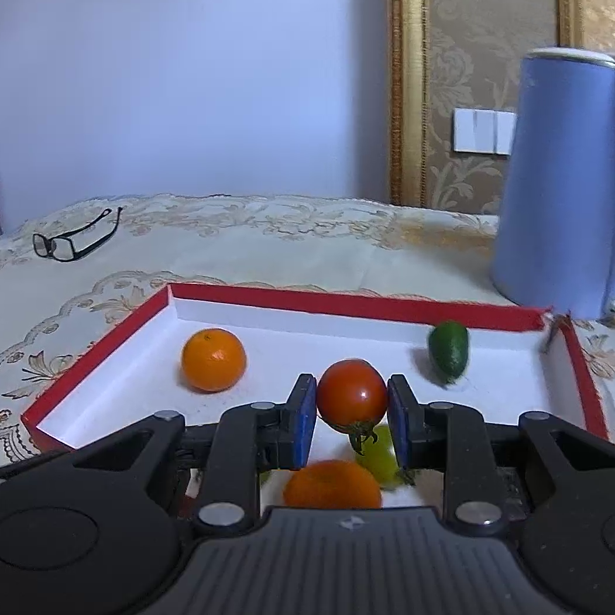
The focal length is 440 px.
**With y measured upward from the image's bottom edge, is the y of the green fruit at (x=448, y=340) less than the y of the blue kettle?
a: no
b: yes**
b

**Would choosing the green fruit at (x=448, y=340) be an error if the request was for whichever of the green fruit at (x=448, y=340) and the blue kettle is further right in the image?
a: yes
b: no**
a

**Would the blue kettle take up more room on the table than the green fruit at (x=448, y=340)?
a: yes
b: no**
a

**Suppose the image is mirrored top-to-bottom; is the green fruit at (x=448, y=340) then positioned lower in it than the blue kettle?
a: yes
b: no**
b

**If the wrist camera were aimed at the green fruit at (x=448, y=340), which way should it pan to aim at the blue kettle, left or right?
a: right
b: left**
a

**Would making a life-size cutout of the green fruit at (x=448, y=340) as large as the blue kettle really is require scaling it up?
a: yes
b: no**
a

